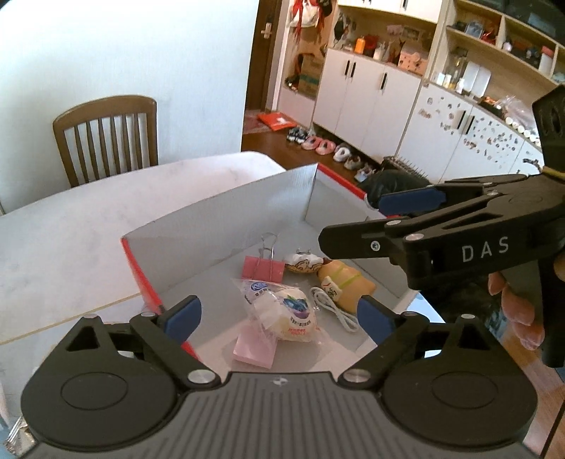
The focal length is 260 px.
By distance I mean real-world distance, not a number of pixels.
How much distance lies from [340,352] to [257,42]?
120.33 inches

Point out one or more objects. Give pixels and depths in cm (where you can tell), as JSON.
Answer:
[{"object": "small round trinket", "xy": [303, 263], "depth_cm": 31.6}, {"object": "pink binder clip", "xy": [262, 267], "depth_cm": 33.0}, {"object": "wrapped snack", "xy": [283, 310], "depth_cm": 24.7}, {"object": "white cable", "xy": [335, 307]}, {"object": "grey box", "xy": [226, 212], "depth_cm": 30.2}, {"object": "white counter", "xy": [88, 219], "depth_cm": 36.3}]

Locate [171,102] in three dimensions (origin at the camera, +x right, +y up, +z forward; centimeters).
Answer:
(-47.3, 57.5, 97.2)

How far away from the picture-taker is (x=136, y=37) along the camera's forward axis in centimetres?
68.5

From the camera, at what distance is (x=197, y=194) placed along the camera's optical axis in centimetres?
45.2

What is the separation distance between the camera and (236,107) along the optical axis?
1.177 m

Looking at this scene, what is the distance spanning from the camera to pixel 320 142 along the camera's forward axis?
2378 millimetres

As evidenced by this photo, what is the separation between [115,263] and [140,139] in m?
0.817

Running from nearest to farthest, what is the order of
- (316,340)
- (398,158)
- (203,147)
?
1. (316,340)
2. (203,147)
3. (398,158)

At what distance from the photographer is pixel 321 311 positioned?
31.7 centimetres

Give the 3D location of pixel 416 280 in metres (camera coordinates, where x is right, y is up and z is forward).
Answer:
(0.055, -0.018, 0.096)

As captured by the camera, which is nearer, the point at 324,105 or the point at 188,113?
the point at 188,113

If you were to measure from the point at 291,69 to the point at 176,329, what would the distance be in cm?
307.6

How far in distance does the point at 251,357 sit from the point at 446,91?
192.0 centimetres

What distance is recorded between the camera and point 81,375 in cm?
4.8

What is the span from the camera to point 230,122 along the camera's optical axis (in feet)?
3.988

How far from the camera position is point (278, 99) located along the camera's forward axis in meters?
2.808

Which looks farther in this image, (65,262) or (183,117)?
(183,117)
